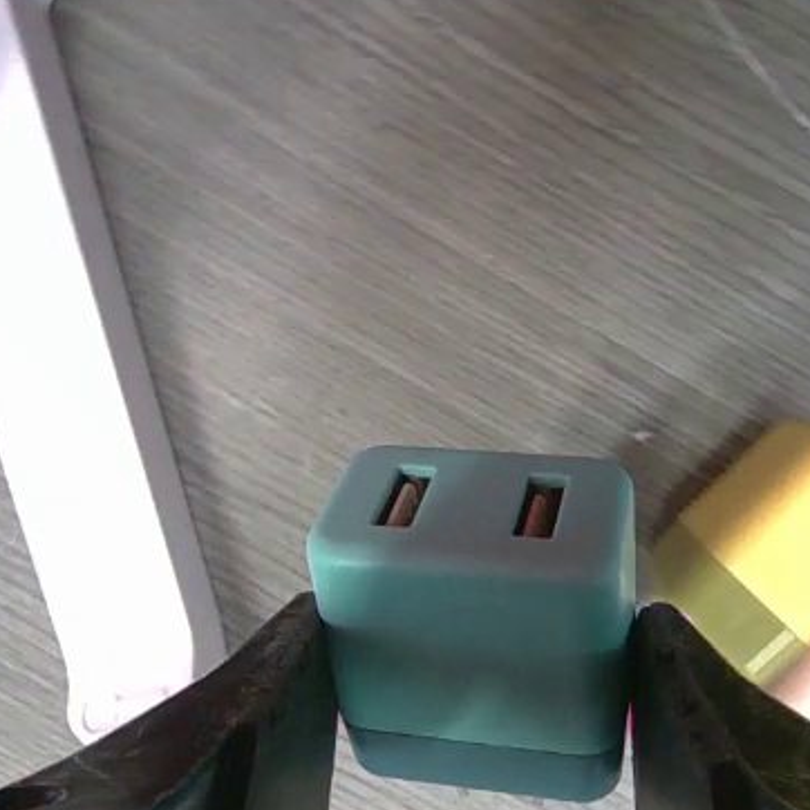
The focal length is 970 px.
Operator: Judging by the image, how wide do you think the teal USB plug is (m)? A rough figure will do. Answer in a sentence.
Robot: It's about 0.04 metres across.
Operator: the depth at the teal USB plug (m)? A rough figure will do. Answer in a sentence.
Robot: I'd estimate 0.12 metres.
